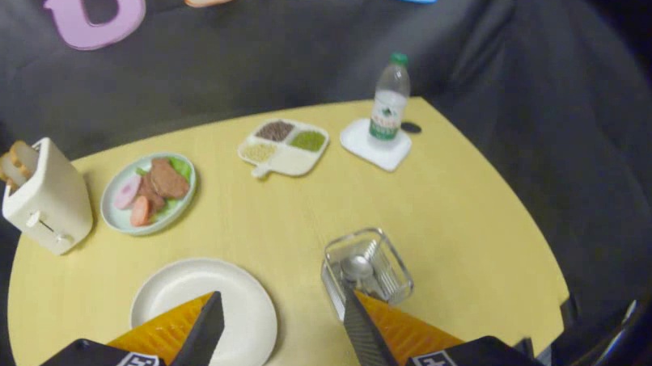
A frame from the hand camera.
1. Which lies at a shorter distance from the camera: the spot at (501, 158) or the spot at (446, 180)? Answer in a sentence.
Between the spot at (501, 158) and the spot at (446, 180), the one that comes first in depth is the spot at (446, 180).
2. how far away is the spot at (103, 300) from the camera in this shot
Give it in millimeters. Answer in a sentence.
Along the camera's viewing axis, the spot at (103, 300) is 263mm out.
3. Measure the spot at (103, 300) to the spot at (334, 228), straight line. Give it in millimeters. Answer in a sentence.
The spot at (334, 228) lies at a distance from the spot at (103, 300) of about 403mm.
4. From where this photo was taken, how far away is the spot at (334, 228)? Give it in millimeters. Answer in a sentence.
In this image, the depth of the spot at (334, 228) is roughly 403mm.
5. How far does the spot at (446, 180) sit from the spot at (204, 51)? Give it in millimeters. Answer in a sentence.
The spot at (204, 51) and the spot at (446, 180) are 616mm apart.
6. Need depth of the spot at (204, 51) from the camera. Give it in millimeters. Answer in a sentence.
The range from the camera to the spot at (204, 51) is 495mm.
7. So how far away from us is the spot at (397, 30) in this picture? Give it in millimeters. Answer in a sentence.
Relative to the camera, the spot at (397, 30) sits at a depth of 579mm.
8. The spot at (85, 157) — depth? Give it in millimeters. Answer in a sentence.
Seen from the camera, the spot at (85, 157) lies at a depth of 531mm.
